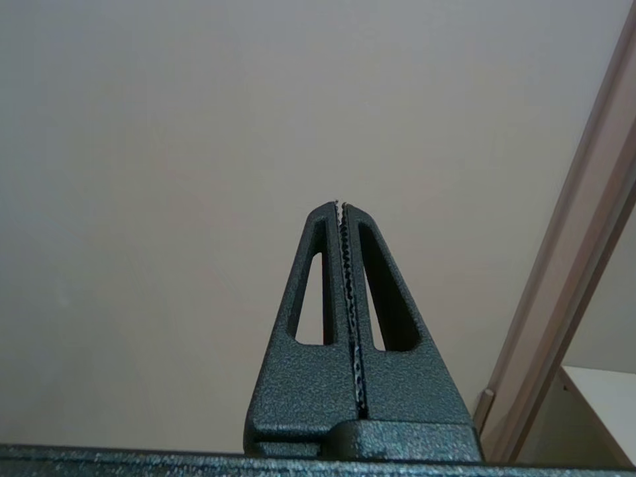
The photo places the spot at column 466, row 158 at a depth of 514 millimetres.
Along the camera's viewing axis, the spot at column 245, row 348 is 636 millimetres out.
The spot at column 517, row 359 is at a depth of 624 millimetres.
